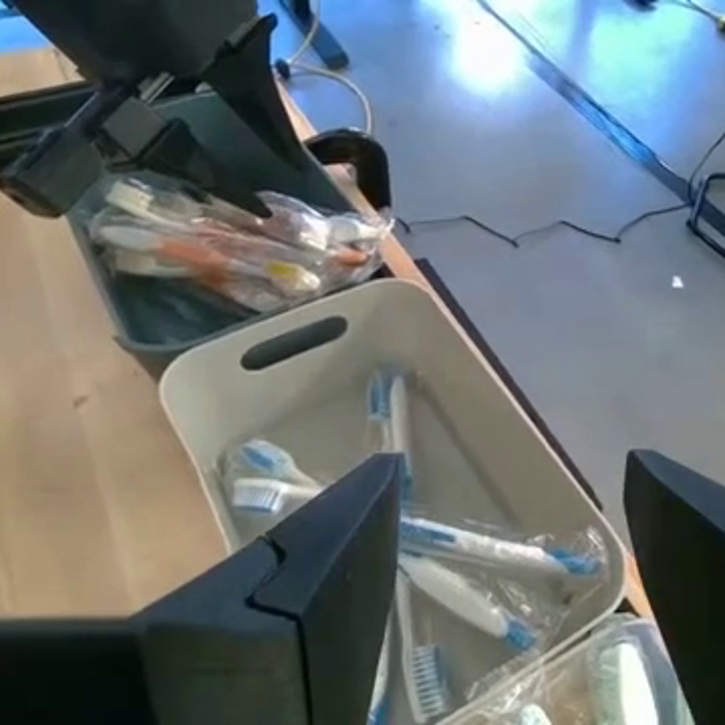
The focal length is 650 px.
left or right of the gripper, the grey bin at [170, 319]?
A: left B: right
A
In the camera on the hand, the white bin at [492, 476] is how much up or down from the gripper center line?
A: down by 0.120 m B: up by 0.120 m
A
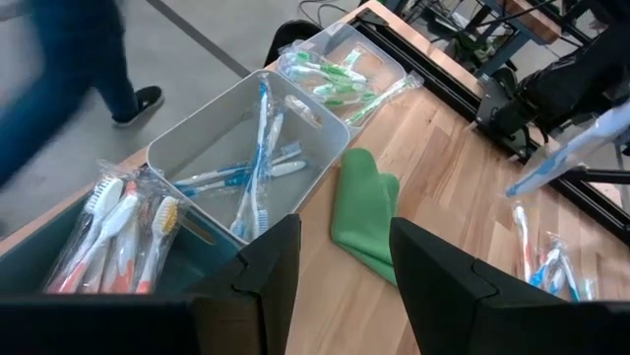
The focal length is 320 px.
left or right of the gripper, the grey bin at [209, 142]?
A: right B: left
B
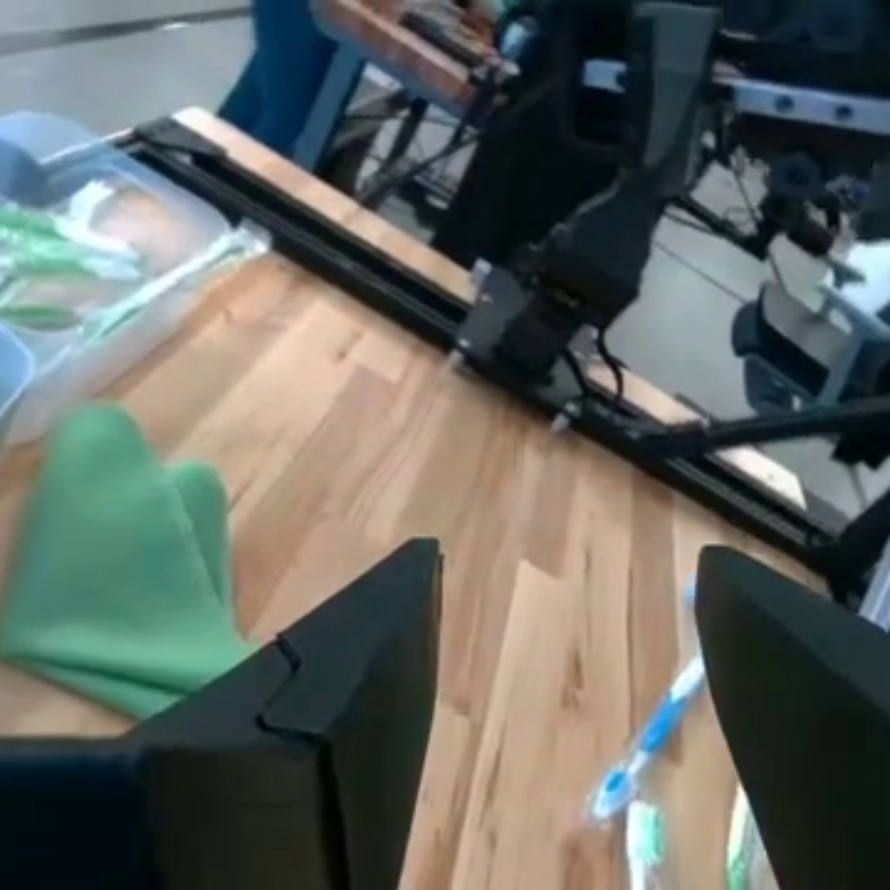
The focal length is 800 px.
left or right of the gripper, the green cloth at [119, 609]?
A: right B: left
B
